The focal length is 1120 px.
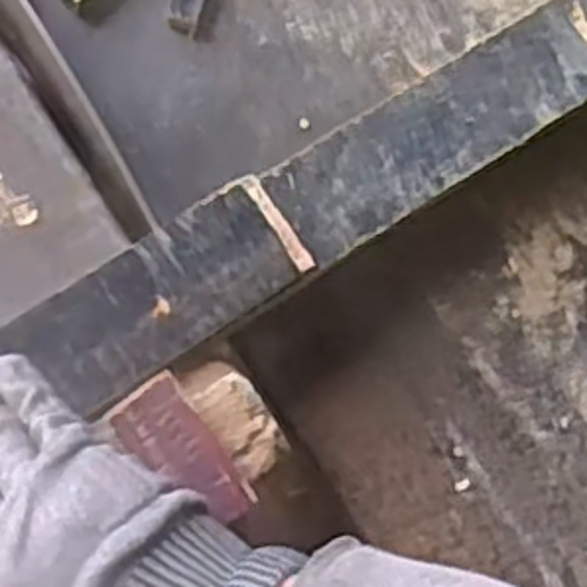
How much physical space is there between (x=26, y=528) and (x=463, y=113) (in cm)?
26.8

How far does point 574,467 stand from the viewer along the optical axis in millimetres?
538

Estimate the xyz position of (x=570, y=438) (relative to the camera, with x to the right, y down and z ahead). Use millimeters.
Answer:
(128, 66, 540)

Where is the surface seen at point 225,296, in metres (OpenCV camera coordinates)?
(-0.028, 0.001, 0.463)

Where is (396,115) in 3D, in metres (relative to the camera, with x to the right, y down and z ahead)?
(0.047, -0.081, 0.506)

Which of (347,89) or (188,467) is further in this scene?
(347,89)

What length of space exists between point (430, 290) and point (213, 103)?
13.6cm

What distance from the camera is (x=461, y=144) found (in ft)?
1.650

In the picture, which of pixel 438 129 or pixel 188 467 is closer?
pixel 188 467

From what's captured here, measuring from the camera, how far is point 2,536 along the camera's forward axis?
0.368m

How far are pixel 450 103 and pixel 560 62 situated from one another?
0.055 metres

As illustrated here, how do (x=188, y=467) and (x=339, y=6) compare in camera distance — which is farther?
(x=339, y=6)

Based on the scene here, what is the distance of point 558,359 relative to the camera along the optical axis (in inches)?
21.41

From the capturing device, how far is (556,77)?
0.512 meters

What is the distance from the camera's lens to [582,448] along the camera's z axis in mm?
540

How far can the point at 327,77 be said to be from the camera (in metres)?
0.545

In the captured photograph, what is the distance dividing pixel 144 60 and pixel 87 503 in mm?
239

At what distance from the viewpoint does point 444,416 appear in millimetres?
531

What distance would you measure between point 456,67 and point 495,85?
2.0 cm

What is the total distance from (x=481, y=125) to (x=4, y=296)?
229mm

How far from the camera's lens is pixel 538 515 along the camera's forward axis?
53.1cm
